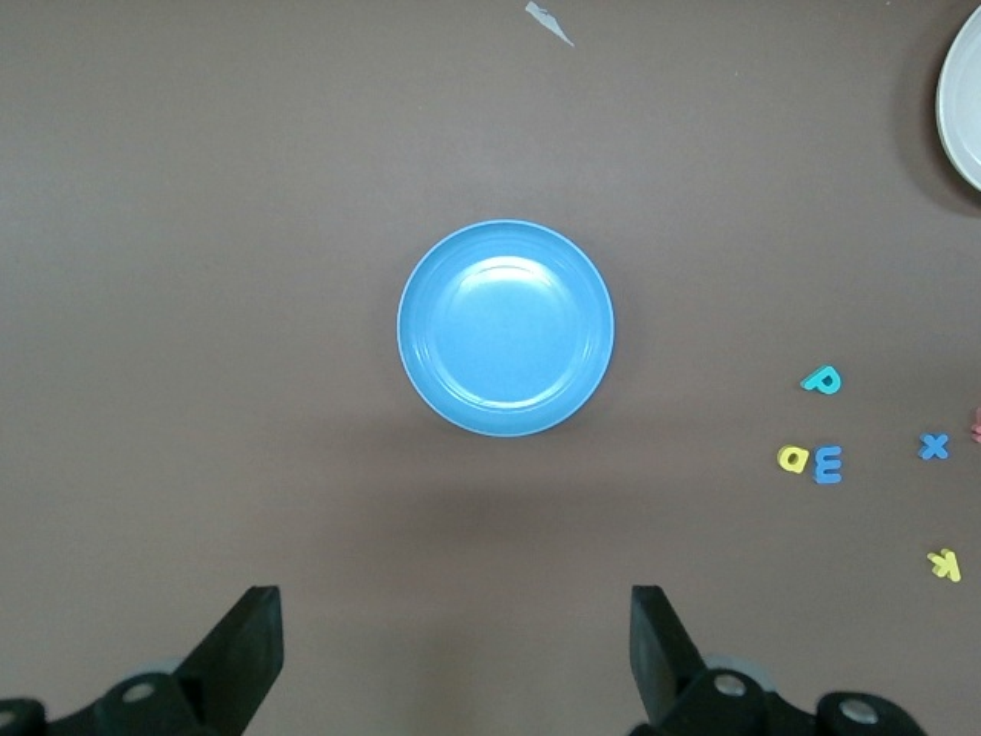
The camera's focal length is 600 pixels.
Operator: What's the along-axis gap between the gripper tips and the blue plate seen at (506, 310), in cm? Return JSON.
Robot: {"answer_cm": 40.1}
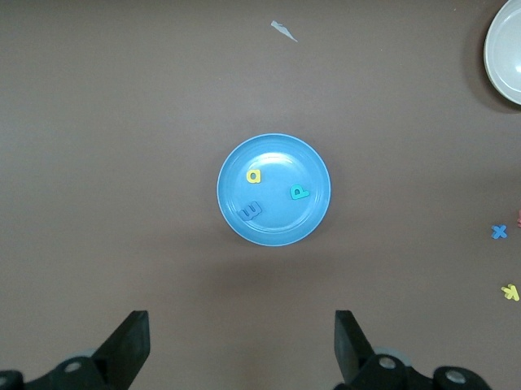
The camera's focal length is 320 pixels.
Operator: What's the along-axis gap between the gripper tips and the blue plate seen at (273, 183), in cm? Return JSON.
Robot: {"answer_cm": 40.7}
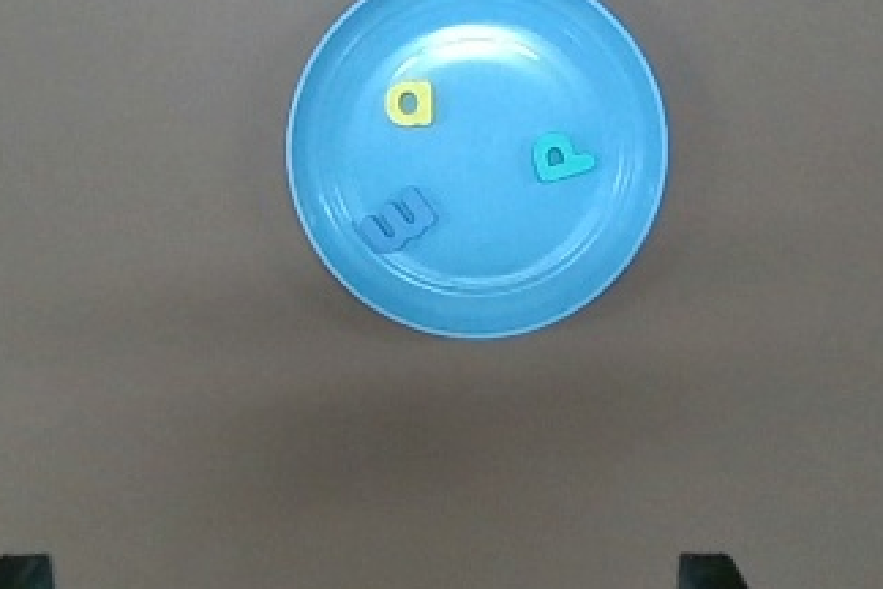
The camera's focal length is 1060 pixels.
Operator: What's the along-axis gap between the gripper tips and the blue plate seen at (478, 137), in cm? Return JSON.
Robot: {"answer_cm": 40.7}
